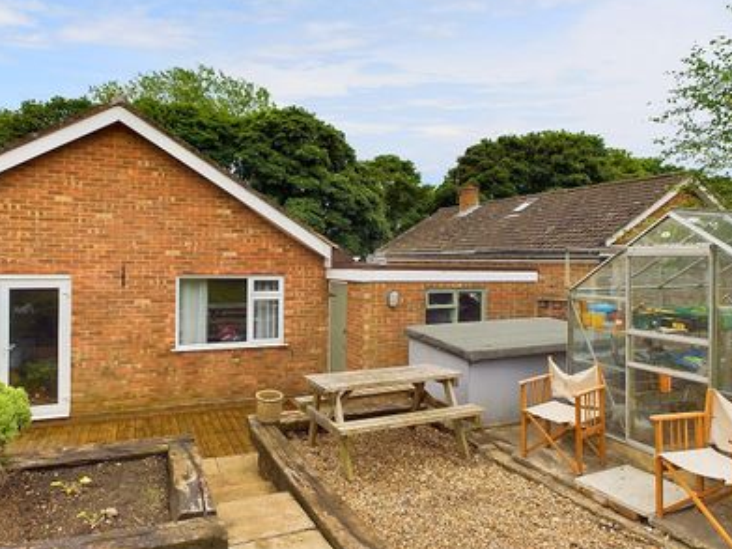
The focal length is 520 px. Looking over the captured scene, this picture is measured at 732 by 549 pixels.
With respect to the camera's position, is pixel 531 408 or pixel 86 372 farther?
pixel 86 372

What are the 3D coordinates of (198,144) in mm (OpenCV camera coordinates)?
(-9136, -7084, 27260)

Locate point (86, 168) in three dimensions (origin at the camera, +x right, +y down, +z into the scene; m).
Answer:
(-4.20, -1.59, 7.40)

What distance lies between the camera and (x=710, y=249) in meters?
5.47

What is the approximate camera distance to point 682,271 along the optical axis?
5.77 meters

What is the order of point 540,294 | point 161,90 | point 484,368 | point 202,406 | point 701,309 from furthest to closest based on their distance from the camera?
point 161,90 → point 540,294 → point 202,406 → point 484,368 → point 701,309

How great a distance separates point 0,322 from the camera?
698 cm

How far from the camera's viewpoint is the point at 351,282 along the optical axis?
363 inches

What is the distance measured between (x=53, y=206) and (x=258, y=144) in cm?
1868

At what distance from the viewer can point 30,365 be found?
7.21 m

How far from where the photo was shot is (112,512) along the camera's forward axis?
4095mm

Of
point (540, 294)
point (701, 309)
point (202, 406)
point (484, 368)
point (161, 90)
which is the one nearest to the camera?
point (701, 309)

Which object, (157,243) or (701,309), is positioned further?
(157,243)

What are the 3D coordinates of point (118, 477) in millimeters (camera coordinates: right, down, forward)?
(-2359, 1915, 4782)

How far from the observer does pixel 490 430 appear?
701 cm

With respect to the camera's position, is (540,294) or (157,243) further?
(540,294)

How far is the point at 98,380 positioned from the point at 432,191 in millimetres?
35306

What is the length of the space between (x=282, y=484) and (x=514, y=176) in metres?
35.3

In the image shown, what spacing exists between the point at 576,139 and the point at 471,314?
32605 millimetres

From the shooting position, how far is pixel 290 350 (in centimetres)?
906

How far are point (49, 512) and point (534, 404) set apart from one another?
5.63 metres

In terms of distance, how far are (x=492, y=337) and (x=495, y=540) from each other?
3627 millimetres

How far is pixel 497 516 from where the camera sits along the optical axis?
477 centimetres
